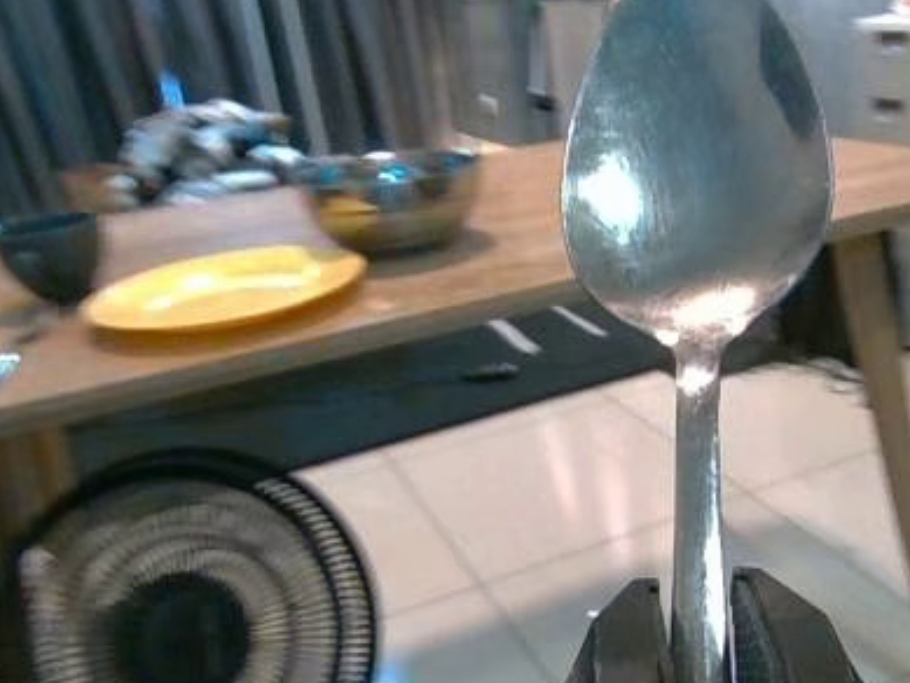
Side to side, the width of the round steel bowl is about 12.9cm.
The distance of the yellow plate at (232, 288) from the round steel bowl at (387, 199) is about 13.5cm.
